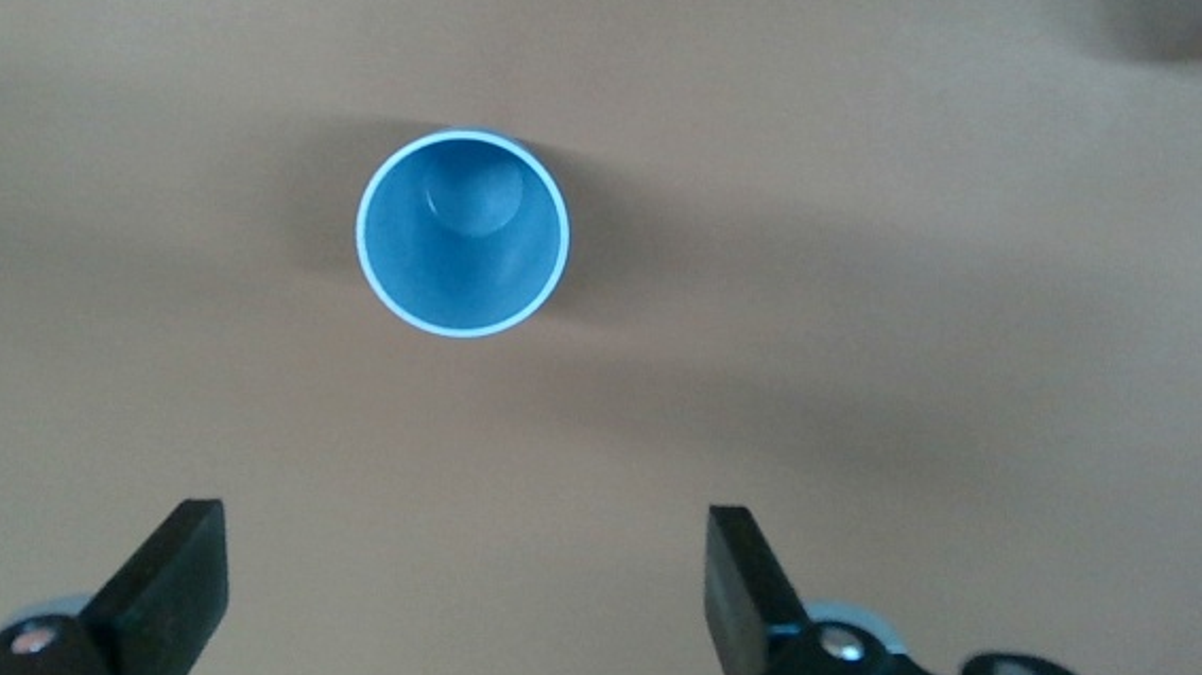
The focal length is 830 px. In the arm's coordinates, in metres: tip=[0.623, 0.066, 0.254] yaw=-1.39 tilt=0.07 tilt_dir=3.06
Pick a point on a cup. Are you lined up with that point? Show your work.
Cup: at (464, 221)
Spot straight below the gripper: (504, 295)
Gap right in the image: about -0.024 m
Gap up in the image: about 0.015 m
Image right, in the arm's axes = (cos(yaw), sin(yaw)) = (cos(-1.39), sin(-1.39)) = (0.180, -0.984)
Image up, in the arm's axes = (-sin(yaw), cos(yaw)) = (0.984, 0.180)
Move = gap right * image right + gap up * image up = -0.024 * (0.180, -0.984) + 0.015 * (0.984, 0.180) = (0.010, 0.026) m
New position = tip + move = (0.623, 0.066) + (0.010, 0.026) = (0.633, 0.092) m
Length of the move = sqrt(0.010^2 + 0.026^2) = 0.028 m
Lined up (within 0.02 m)? 0.028 >= 0.02, so no
